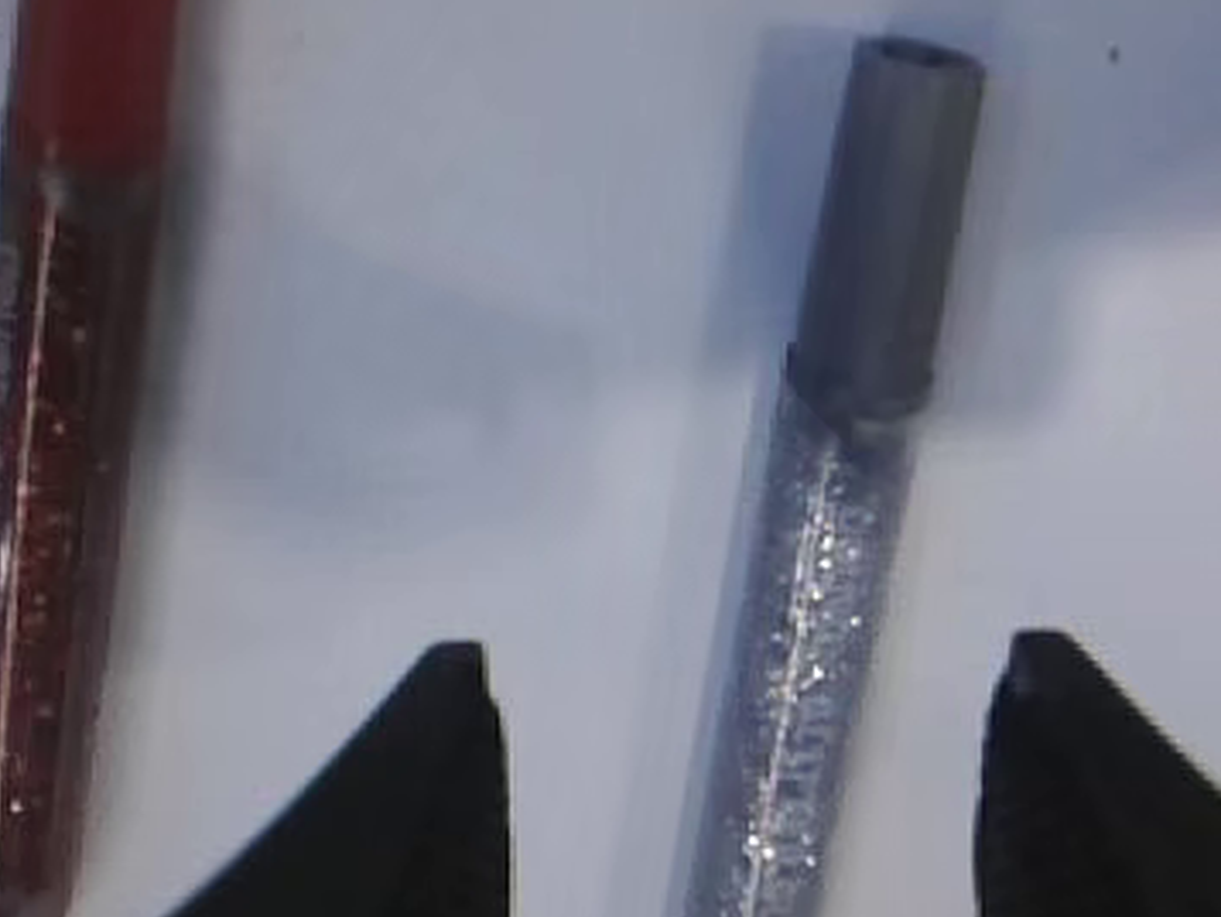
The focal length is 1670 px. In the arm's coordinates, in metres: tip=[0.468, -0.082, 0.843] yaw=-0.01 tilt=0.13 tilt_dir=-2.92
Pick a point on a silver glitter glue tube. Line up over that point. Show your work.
Silver glitter glue tube: at (819, 607)
Where the gripper would land: (779, 422)
Error right in the image: about 0.004 m
Error up in the image: about -0.018 m
Image right, in the arm's axes = (cos(yaw), sin(yaw)) = (cos(-0.01), sin(-0.01)) = (1.000, -0.010)
Image up, in the arm's axes = (-sin(yaw), cos(yaw)) = (0.010, 1.000)
Move = error right * image right + error up * image up = 0.004 * (1.000, -0.010) + (-0.018) * (0.010, 1.000) = (0.004, -0.018) m
Target = tip + move = (0.468, -0.082) + (0.004, -0.018) = (0.472, -0.100) m
Length of the move = sqrt(0.004^2 + (-0.018)^2) = 0.018 m
Lined up already (within 0.02 m)? 0.018 < 0.02, so yes
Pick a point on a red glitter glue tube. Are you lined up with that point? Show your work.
Red glitter glue tube: at (63, 364)
Where the gripper would land: (779, 422)
Error right in the image: about -0.068 m
Error up in the image: about 0.002 m
Image right, in the arm's axes = (cos(yaw), sin(yaw)) = (cos(-0.01), sin(-0.01)) = (1.000, -0.010)
Image up, in the arm's axes = (-sin(yaw), cos(yaw)) = (0.010, 1.000)
Move = error right * image right + error up * image up = -0.068 * (1.000, -0.010) + 0.002 * (0.010, 1.000) = (-0.068, 0.003) m
Target = tip + move = (0.468, -0.082) + (-0.068, 0.003) = (0.400, -0.079) m
Length of the move = sqrt((-0.068)^2 + 0.003^2) = 0.068 m
Lined up (within 0.02 m)? 0.068 >= 0.02, so no
